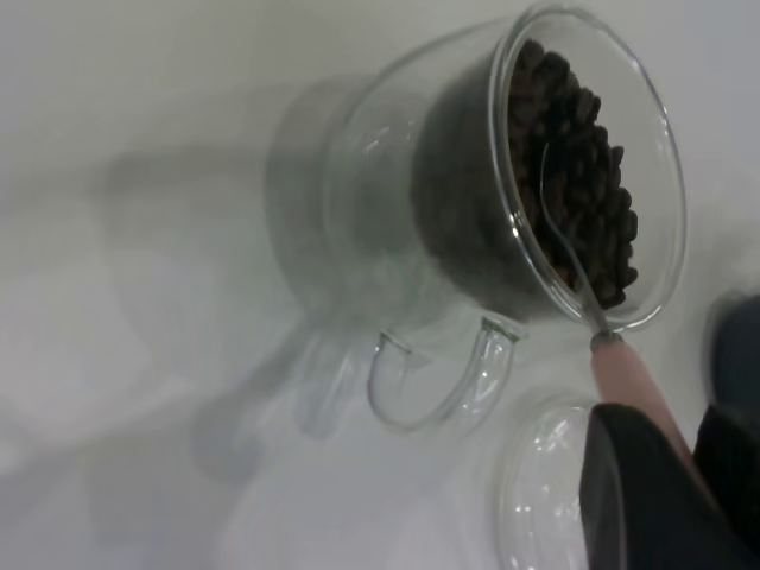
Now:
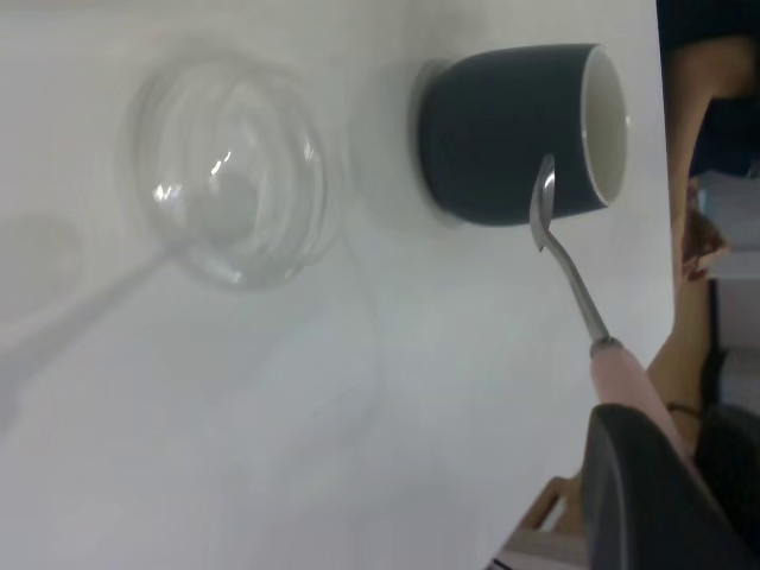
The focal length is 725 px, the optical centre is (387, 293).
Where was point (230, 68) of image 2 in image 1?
[547, 411]
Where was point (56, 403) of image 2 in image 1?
out of view
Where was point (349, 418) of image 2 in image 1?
out of view
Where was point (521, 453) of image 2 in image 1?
out of view
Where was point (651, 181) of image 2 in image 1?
out of view
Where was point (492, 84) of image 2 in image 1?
out of view
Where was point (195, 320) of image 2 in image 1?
out of view
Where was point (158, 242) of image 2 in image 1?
out of view
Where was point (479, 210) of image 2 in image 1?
out of view
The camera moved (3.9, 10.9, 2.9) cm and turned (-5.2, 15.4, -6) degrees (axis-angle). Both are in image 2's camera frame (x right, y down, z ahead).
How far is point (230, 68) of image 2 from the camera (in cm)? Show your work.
Match in image 1: (547, 411)
Lens distortion: small
Corrected for the turn = (547, 411) rotated by (5.2, -15.4, 6) degrees = (340, 348)
Parallax in y = 348 - 68 = 280 px
Pixels from centre = 348 - 293 = 55 px
Depth = (focal length * move down - pixels from centre * move ahead) / parallax = (725 * 10.9 - 55 * 2.9) / 280 = (7902.5 - 159.5) / 280 = 7743 / 280 = 27.7 cm
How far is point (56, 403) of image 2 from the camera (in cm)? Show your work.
Match in image 1: out of view, so can't triangulate
Estimated depth ~ 21.8 cm
